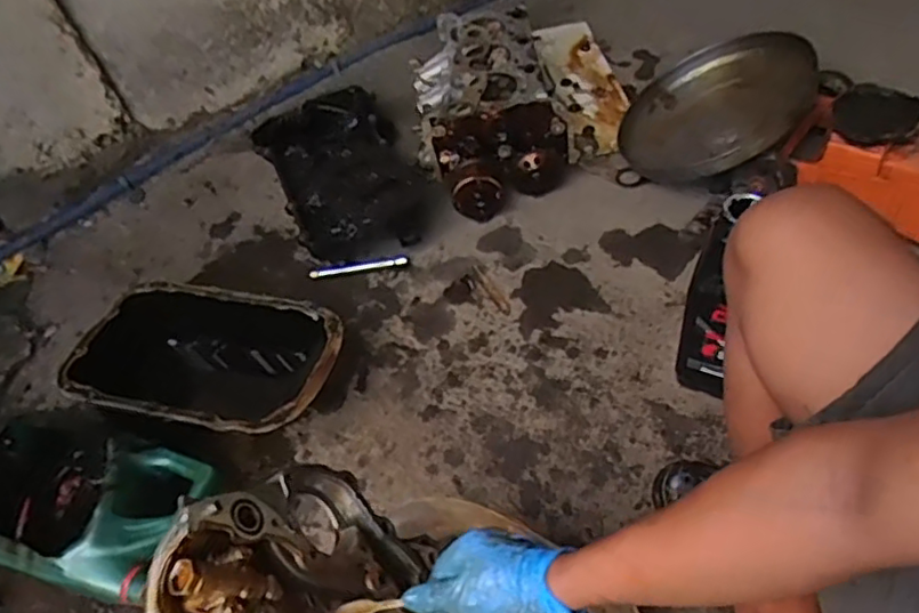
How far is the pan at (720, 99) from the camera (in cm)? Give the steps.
Edge pixels: (622, 157), (817, 55)
Actual size: about 36.4 cm
Size in pixels = sqrt((817 - 622)^2 + (157 - 55)^2) = 220 px
Focal length: about 700 px
Distance = focal length * actual size / size in pixels = 700 * 36.4 / 220 = 115.8 cm
